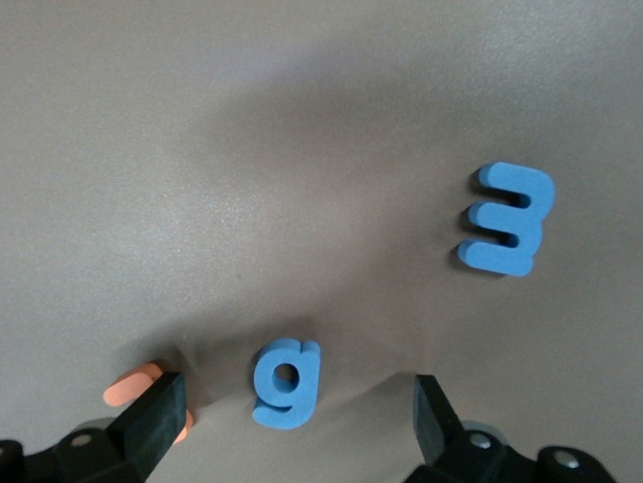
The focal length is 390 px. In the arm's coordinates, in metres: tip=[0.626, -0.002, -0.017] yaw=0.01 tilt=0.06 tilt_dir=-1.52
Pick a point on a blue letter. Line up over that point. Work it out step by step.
Blue letter: at (284, 407)
Spot straight below the gripper: (300, 393)
Error right in the image ≈ -0.005 m
Error up in the image ≈ 0.004 m
Image right, in the arm's axes = (cos(yaw), sin(yaw)) = (cos(0.01), sin(0.01)) = (1.000, 0.010)
Image up, in the arm's axes = (-sin(yaw), cos(yaw)) = (-0.010, 1.000)
Move = error right × image right + error up × image up = -0.005 × (1.000, 0.010) + 0.004 × (-0.010, 1.000) = (-0.005, 0.004) m
Target = tip + move = (0.626, -0.002) + (-0.005, 0.004) = (0.621, 0.002) m
Length of the move = √((-0.005)² + 0.004²) = 0.006 m
Lined up to begin with (within 0.02 m)? 0.006 < 0.02, so yes
